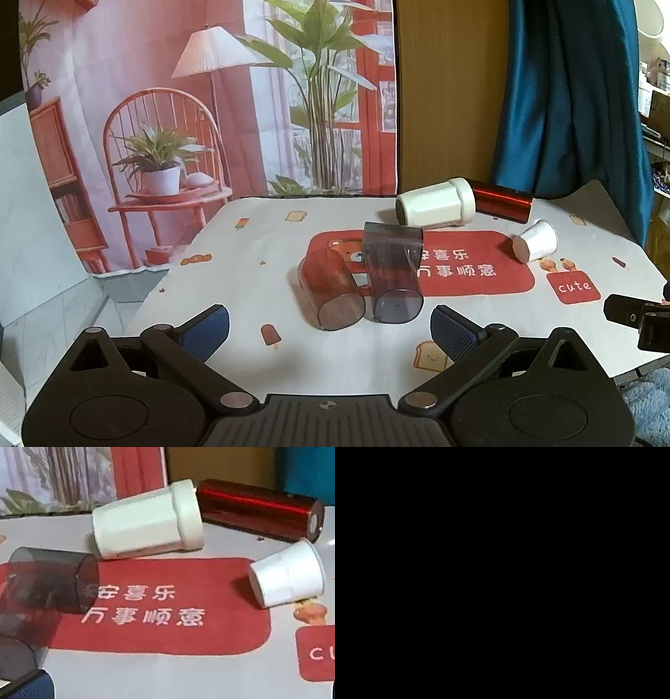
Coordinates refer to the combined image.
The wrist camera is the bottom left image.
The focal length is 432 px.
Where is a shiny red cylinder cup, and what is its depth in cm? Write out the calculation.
Pixel: (260, 507)
Edge pixels: (253, 534), (263, 488)
Size in pixels = sqrt((263 - 253)**2 + (534 - 488)**2) = 47 px
Real size ~ 6.3 cm
Distance from the camera = focal length * real size / size in pixels = 432 * 6.3 / 47 = 57.9 cm
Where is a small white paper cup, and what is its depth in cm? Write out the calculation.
Pixel: (289, 573)
Edge pixels: (280, 550), (293, 602)
Size in pixels = sqrt((293 - 280)**2 + (602 - 550)**2) = 54 px
Real size ~ 5.4 cm
Distance from the camera = focal length * real size / size in pixels = 432 * 5.4 / 54 = 43.2 cm
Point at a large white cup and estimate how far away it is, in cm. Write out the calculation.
Pixel: (147, 521)
Edge pixels: (93, 537), (198, 513)
Size in pixels = sqrt((198 - 93)**2 + (537 - 513)**2) = 108 px
Real size ~ 13.2 cm
Distance from the camera = focal length * real size / size in pixels = 432 * 13.2 / 108 = 52.8 cm
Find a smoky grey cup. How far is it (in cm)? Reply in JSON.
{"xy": [35, 608], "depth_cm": 39.0}
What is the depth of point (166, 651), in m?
0.403
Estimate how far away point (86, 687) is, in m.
0.366
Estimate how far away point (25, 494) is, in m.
0.871
